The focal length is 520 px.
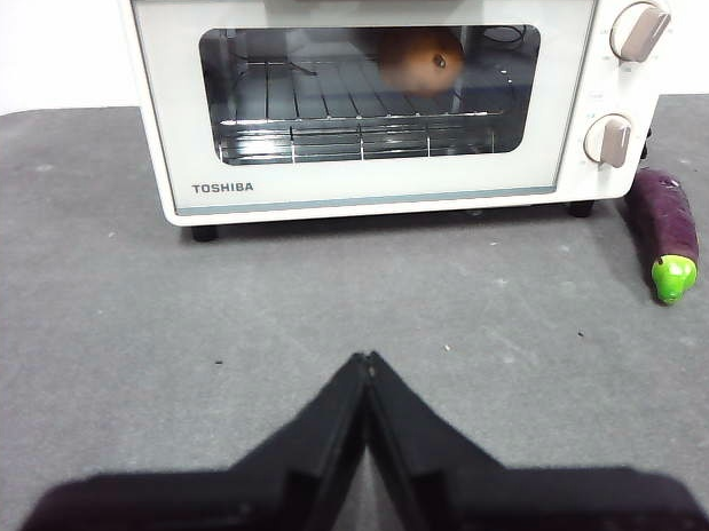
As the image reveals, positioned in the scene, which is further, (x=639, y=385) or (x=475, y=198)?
(x=475, y=198)

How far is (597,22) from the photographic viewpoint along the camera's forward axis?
338 mm

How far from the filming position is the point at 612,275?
0.370 meters

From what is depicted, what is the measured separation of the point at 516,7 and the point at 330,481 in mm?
334

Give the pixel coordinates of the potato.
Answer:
[419, 60]

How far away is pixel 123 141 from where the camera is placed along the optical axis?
603mm

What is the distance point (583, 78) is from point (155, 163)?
0.298m

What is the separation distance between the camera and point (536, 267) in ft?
1.244

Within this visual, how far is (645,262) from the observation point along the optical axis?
38.2cm

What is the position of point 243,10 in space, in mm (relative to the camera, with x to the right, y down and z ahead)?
(-65, -150, 309)

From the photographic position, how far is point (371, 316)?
333mm

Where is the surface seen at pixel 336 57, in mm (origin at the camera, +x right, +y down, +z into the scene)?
(-12, -133, 333)

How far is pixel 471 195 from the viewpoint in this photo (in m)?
0.399

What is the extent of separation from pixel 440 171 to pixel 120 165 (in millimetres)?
344

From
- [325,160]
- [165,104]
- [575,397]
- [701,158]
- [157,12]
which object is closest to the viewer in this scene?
[575,397]

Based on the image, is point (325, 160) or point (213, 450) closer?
point (213, 450)

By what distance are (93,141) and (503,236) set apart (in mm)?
472

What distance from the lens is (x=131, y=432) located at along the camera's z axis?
0.260 metres
